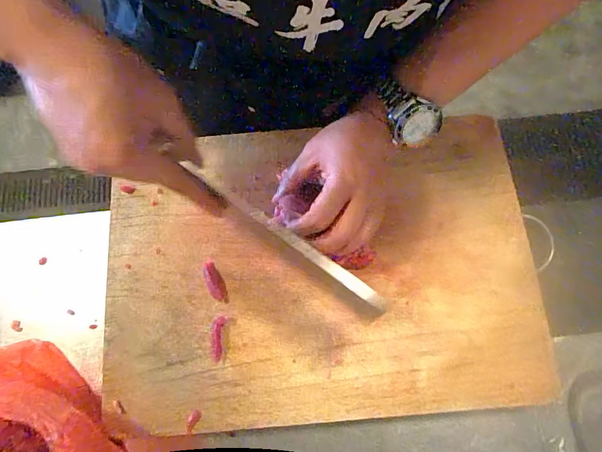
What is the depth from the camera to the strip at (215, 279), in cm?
37.4
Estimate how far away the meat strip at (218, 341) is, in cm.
35.8
